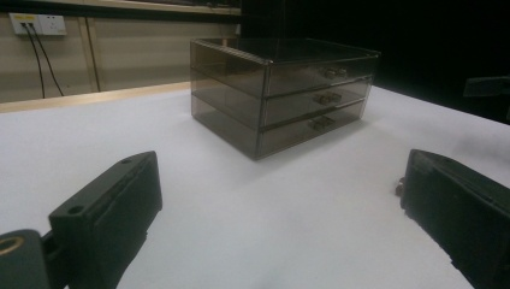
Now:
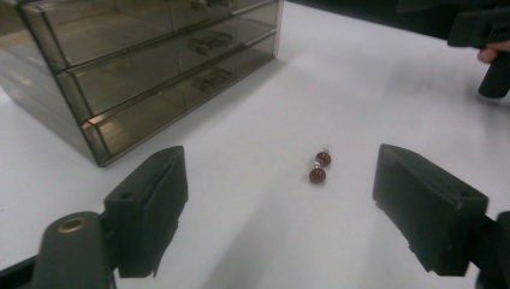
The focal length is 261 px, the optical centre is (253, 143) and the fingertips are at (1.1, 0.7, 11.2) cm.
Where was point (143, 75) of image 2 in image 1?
[289, 110]
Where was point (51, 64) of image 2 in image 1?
[263, 91]
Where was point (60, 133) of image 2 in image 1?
[230, 138]
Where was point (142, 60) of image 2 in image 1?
[291, 101]
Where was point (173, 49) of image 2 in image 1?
[304, 99]
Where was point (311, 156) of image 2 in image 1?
[396, 179]
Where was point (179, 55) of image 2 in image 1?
[307, 103]
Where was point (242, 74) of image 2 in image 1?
[338, 124]
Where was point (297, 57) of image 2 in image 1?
[377, 120]
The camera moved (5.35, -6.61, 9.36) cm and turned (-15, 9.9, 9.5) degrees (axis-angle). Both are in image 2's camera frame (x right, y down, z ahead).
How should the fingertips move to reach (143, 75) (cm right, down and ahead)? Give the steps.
Same point in image 1: (289, 110)
Lens distortion: small
Without the rotation = (289, 110) rotated by (15, -9.9, -9.5) degrees = (232, 35)
Shift in x = 232 − 143 = 89 px
Pixels from centre = 232 − 253 = -21 px
Depth = (focal length × move right − pixels from centre × move ahead) / shift = (261 × 5.35 − (-21) × 9.36) / 89 = (1396.35 − (-196.56)) / 89 = 1592.91 / 89 = 17.9 cm
Right of the camera = (x − centre x) × depth / focal length = (143 − 253) × 17.9 / 261 = -7.5 cm
Down from the camera = (y − centre y) × depth / focal length = (75 − 143) × 17.9 / 261 = -4.7 cm
From the fingertips = (right, down, depth) − fingertips = (-7.5, -4.7, 17.9) − (1.1, 0.7, 11.2) = (-8.6, -5.4, 6.7) cm
If I closed now, would that point be between the fingertips? no
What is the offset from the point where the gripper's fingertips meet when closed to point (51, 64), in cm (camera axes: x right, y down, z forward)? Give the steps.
Same point in image 1: (263, 91)
Lens distortion: small
Without the rotation = (263, 91) rotated by (15, -9.9, -9.5) degrees = (201, 16)
Shift in x = 201 − 51 = 150 px
Pixels from centre = 201 − 253 = -52 px
Depth = (focal length × move right − pixels from centre × move ahead) / shift = (261 × 5.35 − (-52) × 9.36) / 150 = (1396.35 − (-486.72)) / 150 = 1883.07 / 150 = 12.6 cm
Right of the camera ≈ -9.9 cm
Down from the camera ≈ -3.9 cm
From the fingertips = (right, down, depth) − fingertips = (-9.9, -3.9, 12.6) − (1.1, 0.7, 11.2) = (-11.0, -4.6, 1.4) cm
If I closed now, would that point be between the fingertips? no
